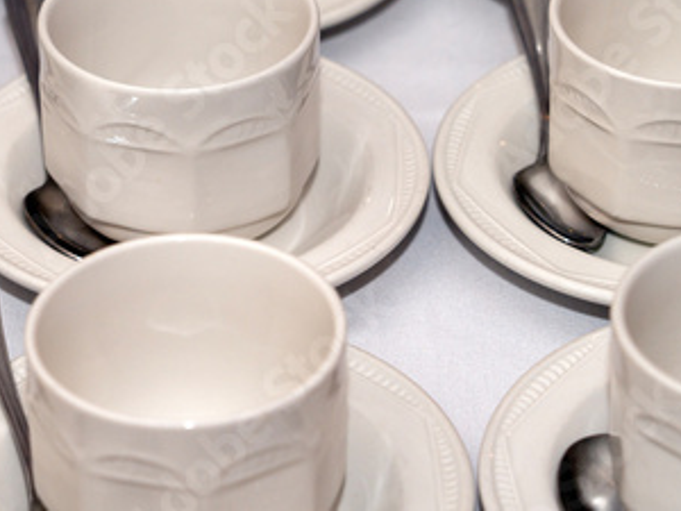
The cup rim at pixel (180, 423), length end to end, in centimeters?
7.8
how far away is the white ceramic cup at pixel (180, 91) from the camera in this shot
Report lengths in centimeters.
75.0
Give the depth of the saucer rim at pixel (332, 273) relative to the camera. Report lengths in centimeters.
76.1
